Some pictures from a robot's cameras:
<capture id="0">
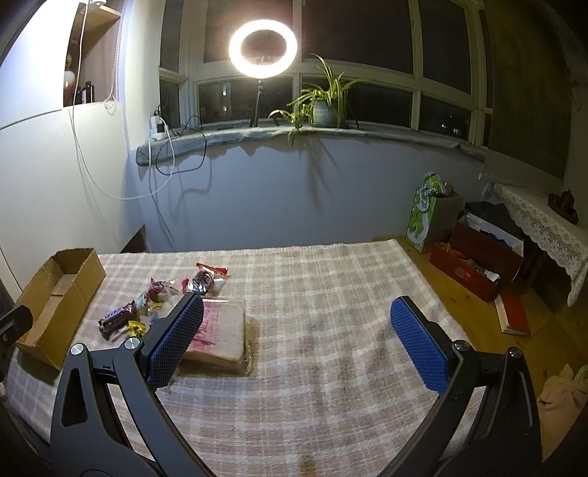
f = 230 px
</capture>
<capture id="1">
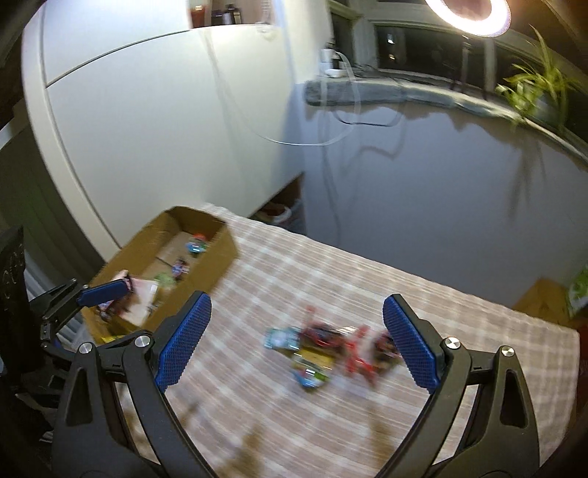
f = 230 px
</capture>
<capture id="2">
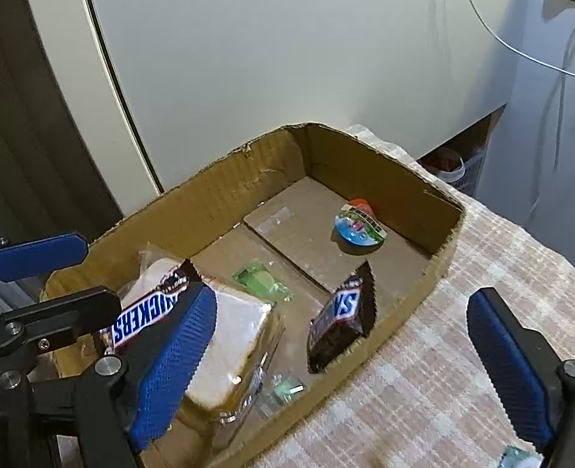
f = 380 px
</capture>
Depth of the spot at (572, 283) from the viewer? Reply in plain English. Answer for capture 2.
Its depth is about 23.3 centimetres.
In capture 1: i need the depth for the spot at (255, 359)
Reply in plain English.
I'd estimate 22.8 centimetres.
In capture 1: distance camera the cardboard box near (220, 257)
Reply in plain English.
It's roughly 30.8 centimetres from the lens.
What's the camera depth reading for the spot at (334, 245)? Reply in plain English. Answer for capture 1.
It's 96.7 centimetres away.
